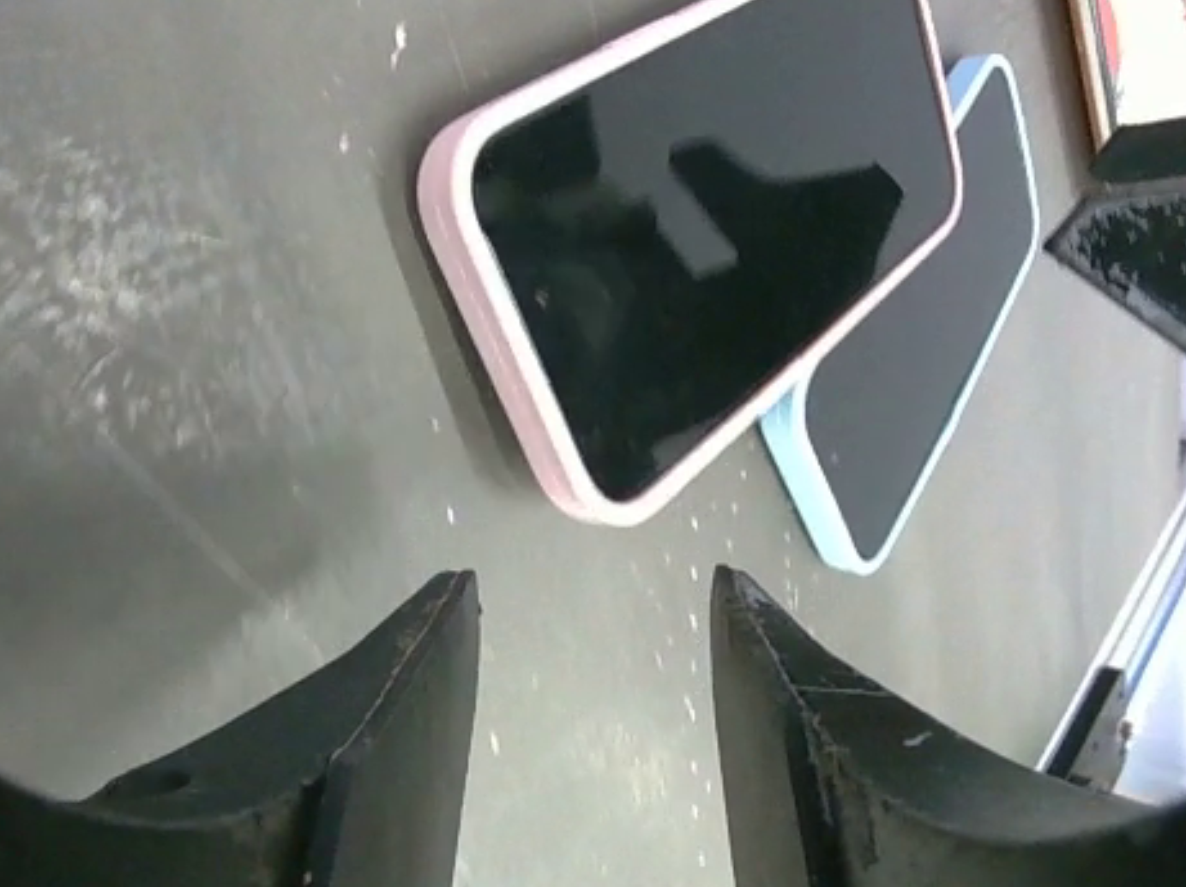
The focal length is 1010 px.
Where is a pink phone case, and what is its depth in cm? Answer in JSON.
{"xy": [459, 245], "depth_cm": 15.6}
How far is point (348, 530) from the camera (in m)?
0.16
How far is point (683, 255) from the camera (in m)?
0.19
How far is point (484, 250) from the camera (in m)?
0.16
